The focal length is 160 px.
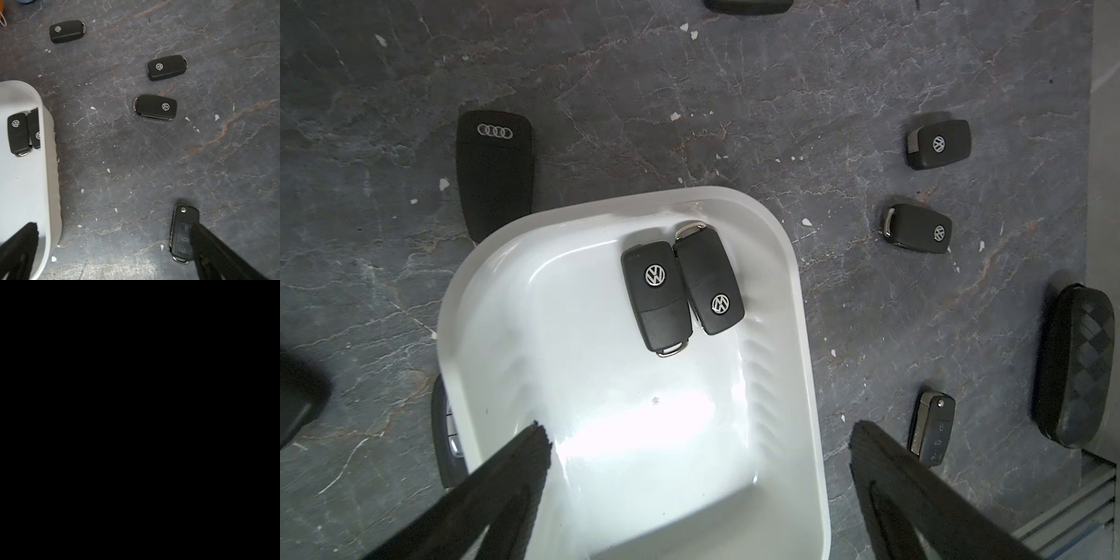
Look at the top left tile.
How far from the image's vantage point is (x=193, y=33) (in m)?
0.318

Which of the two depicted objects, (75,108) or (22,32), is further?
(22,32)

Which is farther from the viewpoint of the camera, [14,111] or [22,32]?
[22,32]

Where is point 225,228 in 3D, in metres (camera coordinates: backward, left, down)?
(-0.247, -0.120, 0.118)

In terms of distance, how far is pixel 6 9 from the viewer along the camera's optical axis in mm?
298

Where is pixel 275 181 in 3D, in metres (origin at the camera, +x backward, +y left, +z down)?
(-0.268, -0.197, 0.058)

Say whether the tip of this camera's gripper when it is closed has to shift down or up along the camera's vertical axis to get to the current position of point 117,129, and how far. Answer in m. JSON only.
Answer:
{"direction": "up", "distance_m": 0.068}

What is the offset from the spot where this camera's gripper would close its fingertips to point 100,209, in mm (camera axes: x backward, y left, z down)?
(-140, 47, 49)

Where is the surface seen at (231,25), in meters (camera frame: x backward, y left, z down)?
(-0.329, -0.169, -0.203)

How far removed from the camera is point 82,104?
0.268 m

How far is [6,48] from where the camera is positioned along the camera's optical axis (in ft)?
0.912

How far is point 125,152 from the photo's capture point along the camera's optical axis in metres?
0.257

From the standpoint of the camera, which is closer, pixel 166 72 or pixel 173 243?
pixel 173 243

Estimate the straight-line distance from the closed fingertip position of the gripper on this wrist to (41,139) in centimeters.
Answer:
15.2

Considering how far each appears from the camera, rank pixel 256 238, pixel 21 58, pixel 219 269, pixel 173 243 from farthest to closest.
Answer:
pixel 21 58
pixel 256 238
pixel 173 243
pixel 219 269

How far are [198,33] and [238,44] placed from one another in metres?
0.073

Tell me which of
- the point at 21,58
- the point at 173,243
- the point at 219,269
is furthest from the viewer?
the point at 21,58

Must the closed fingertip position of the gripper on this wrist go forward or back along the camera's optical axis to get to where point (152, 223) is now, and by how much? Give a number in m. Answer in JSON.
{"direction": "forward", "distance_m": 0.144}

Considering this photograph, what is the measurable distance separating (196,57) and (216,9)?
0.112 metres

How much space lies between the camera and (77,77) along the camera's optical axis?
0.278m

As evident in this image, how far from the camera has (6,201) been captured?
21.7 cm

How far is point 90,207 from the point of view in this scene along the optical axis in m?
0.233

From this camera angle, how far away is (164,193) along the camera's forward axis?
0.817ft

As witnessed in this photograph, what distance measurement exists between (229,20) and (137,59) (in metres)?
0.192

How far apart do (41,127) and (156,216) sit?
202 millimetres

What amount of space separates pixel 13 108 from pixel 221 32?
1.309 feet

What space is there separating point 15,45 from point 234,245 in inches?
19.57
